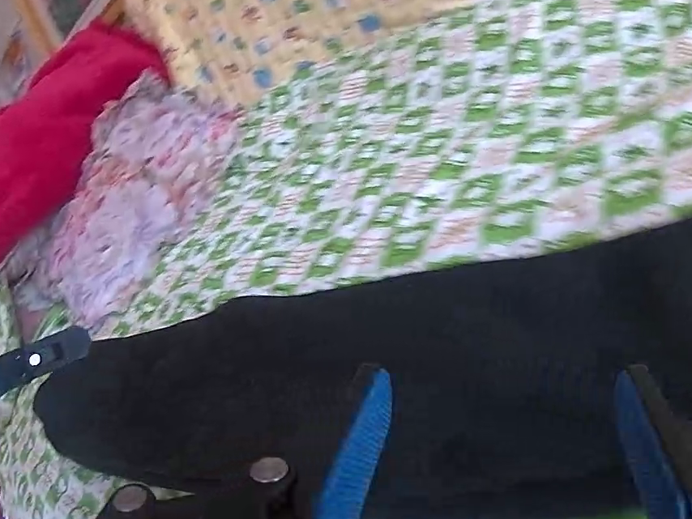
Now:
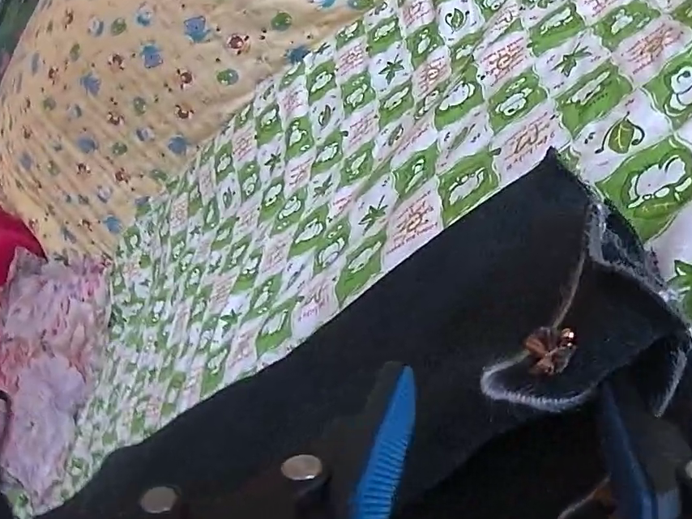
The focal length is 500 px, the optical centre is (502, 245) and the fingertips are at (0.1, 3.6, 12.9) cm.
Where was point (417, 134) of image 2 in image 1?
[686, 96]
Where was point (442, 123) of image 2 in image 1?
out of view
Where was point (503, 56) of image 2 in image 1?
out of view
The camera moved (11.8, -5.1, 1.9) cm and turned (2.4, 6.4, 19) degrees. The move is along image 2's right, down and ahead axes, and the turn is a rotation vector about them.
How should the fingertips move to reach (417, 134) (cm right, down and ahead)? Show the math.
Match in image 1: (686, 96)
Lens distortion: too large to triangulate
Estimated depth ≈ 33.6 cm
Right of the camera ≈ -5.9 cm
Down from the camera ≈ -7.7 cm
Offset = (right, down, depth) − fingertips = (-5.9, -7.7, 33.6) − (0.1, 3.6, 12.9) = (-6.0, -11.3, 20.7) cm
Between the fingers? no
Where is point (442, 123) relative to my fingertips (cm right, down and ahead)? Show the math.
Match in image 1: out of view, so can't triangulate
Estimated depth ≈ 32.8 cm
Right of the camera ≈ -4.0 cm
Down from the camera ≈ -8.3 cm
Offset = (right, down, depth) − fingertips = (-4.0, -8.3, 32.8) − (0.1, 3.6, 12.9) = (-4.1, -11.9, 19.9) cm
Between the fingers? no
